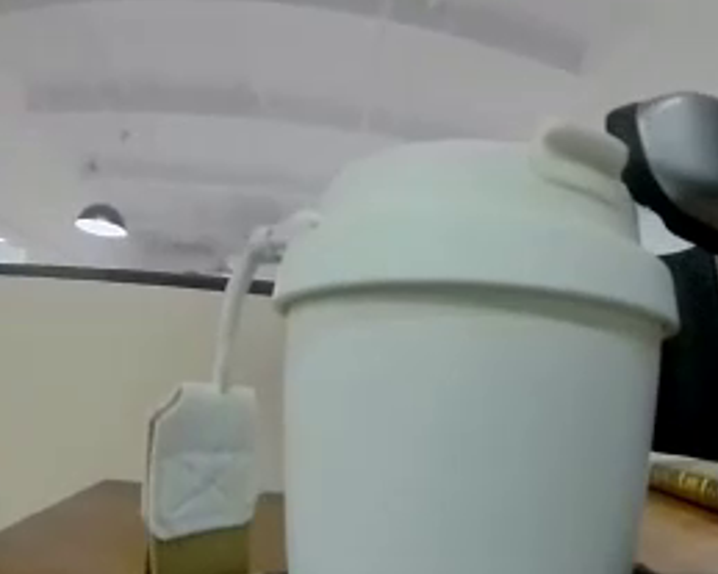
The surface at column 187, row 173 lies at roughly 5.13m from the camera.
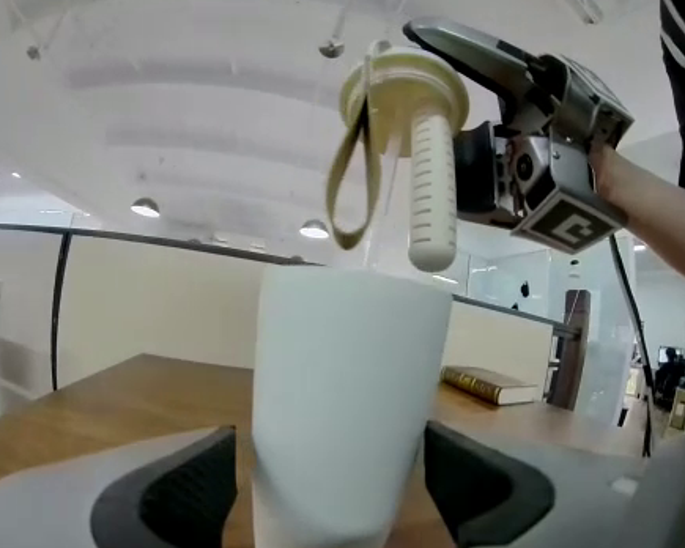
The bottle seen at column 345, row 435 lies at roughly 0.06m from the camera.
